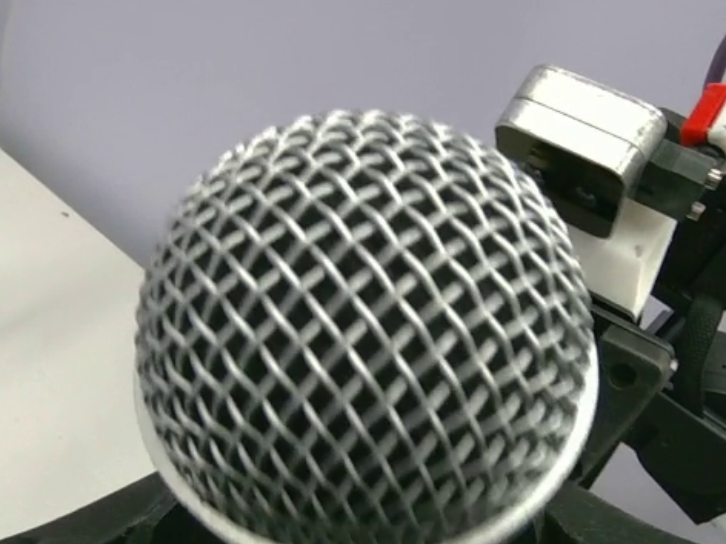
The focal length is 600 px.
What's the distance from my viewpoint to the black microphone @ [365, 354] in cm? Format: JSON
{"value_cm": 6.5}
In this image, is the black microphone @ [365, 354] narrower than 10 cm? Format: JSON
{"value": true}
